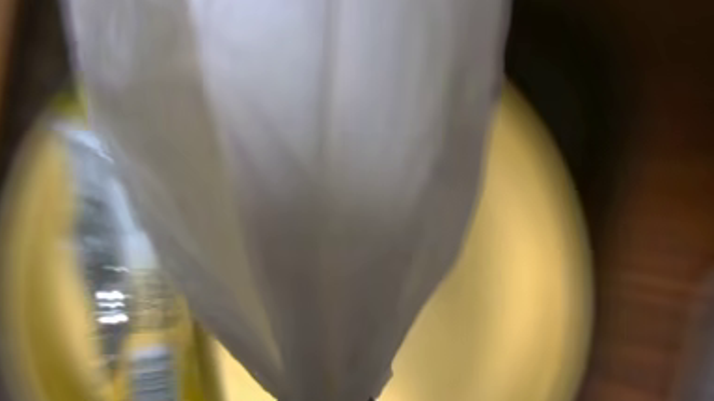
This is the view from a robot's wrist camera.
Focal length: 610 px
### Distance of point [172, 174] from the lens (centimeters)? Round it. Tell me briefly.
The range from the camera to point [172, 174] is 22 centimeters.

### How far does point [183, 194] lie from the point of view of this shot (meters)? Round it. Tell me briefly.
From the viewpoint of this photo, point [183, 194] is 0.22 meters away.

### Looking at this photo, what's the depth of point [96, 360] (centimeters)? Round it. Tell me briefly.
From the viewpoint of this photo, point [96, 360] is 22 centimeters away.

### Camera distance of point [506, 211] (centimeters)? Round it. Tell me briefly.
The range from the camera to point [506, 211] is 21 centimeters.

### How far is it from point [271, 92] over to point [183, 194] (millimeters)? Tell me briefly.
In the real scene, point [271, 92] and point [183, 194] are separated by 48 millimeters, point to point.

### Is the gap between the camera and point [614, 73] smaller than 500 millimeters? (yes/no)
yes

